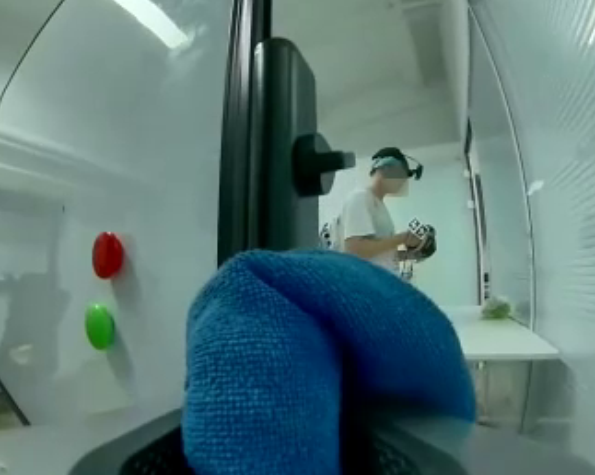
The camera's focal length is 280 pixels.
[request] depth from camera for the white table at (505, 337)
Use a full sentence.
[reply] The depth of the white table at (505, 337) is 0.69 m.
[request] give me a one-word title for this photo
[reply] cleaning
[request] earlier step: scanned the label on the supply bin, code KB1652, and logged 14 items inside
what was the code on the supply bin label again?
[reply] the code on the supply bin label was KB1652.
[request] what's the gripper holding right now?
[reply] a blue cloth
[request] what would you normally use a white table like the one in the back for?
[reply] putting things on
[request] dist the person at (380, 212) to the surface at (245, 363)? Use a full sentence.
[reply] The estimated distance from the surface at (245, 363) to the person at (380, 212) is 1.25 m.
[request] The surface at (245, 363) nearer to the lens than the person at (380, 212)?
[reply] Yes.
